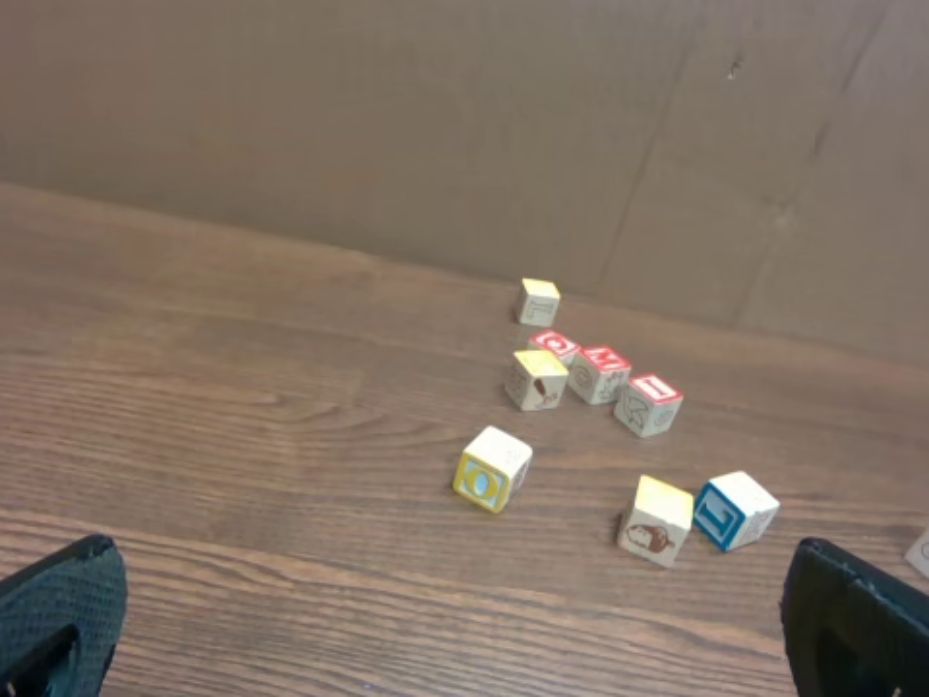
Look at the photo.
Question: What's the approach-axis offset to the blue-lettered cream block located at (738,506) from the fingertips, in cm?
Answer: ~19.9 cm

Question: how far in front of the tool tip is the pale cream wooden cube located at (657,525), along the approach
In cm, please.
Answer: ~18.1 cm

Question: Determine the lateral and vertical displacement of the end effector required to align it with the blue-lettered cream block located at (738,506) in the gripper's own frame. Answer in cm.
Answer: 16.0 cm right / 15.5 cm down

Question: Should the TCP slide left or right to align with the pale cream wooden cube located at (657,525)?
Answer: right

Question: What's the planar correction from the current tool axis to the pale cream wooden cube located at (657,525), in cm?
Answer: 11.0 cm right / 15.2 cm down

